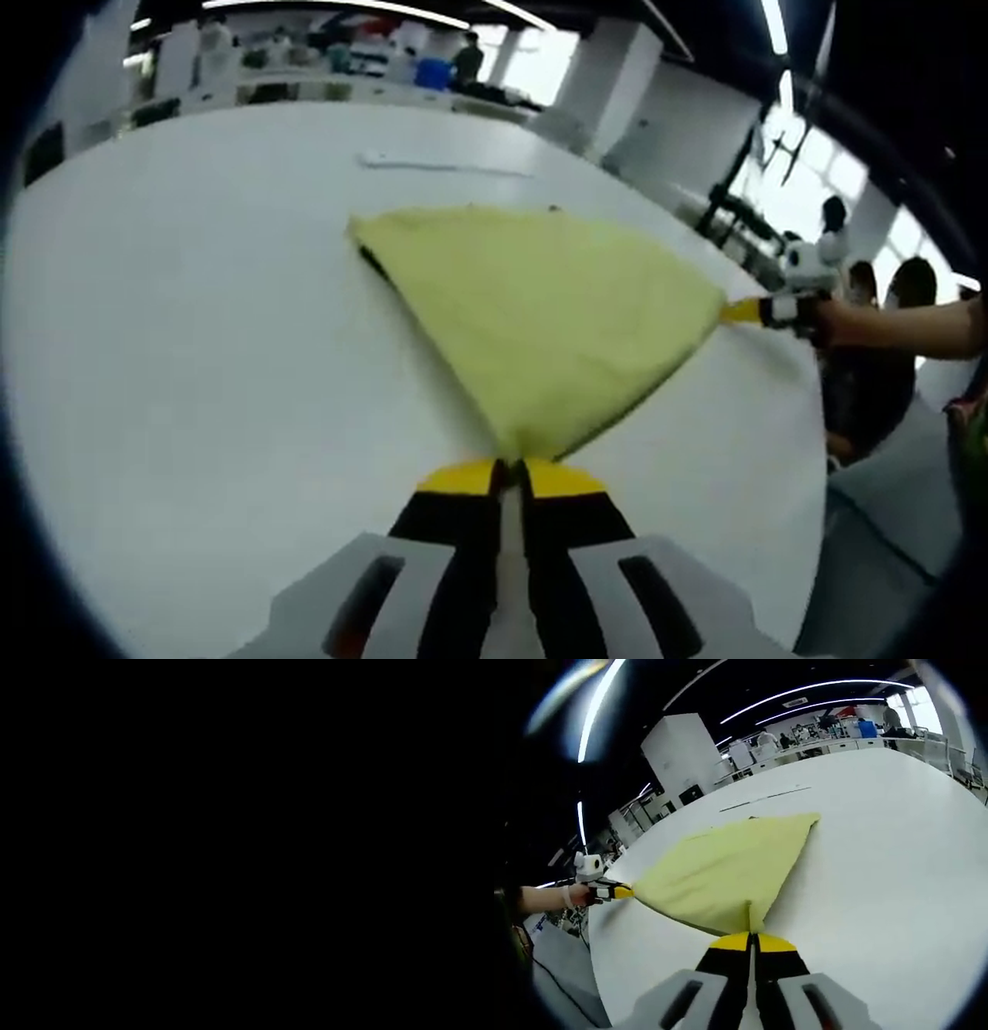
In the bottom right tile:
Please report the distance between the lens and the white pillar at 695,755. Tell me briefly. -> Estimated at 2.423 m.
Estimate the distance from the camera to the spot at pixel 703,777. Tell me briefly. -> Maybe 2.578 m.
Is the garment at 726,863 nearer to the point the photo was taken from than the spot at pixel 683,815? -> yes
